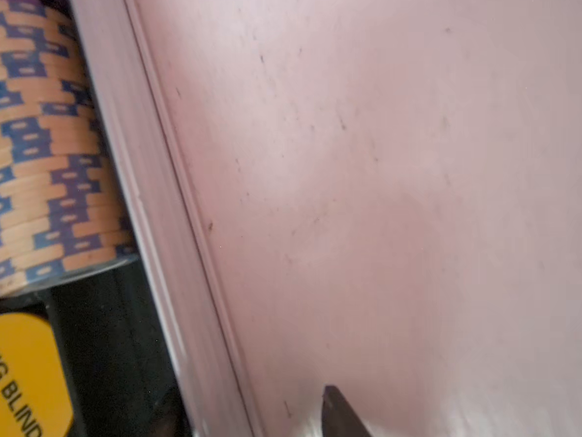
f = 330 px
Based on this photo, what's the distance between pixel (64, 333) and pixel (531, 132), in cm?

They're about 14.8 centimetres apart.

how far away is pixel (578, 167) from the camera in this shot
In cm, please.

9.1 centimetres.

Need to know the nearer one: pixel (206, 56) or pixel (81, 240).

The closer one is pixel (81, 240).

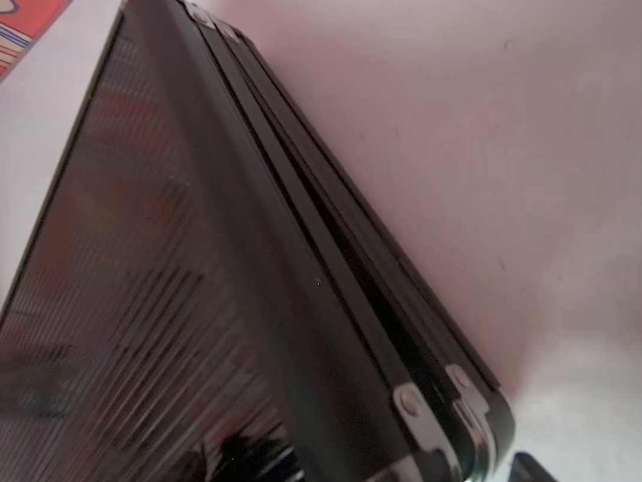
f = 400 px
Based on this photo, what's the distance between pixel (329, 291) and pixel (539, 130), in cm?

They're about 8.8 centimetres apart.

how far away is pixel (160, 404) from the camera in this shot
In cm, please.

14.0 centimetres.

Need to know the nearer one: pixel (124, 410) or pixel (591, 343).

The closer one is pixel (591, 343).

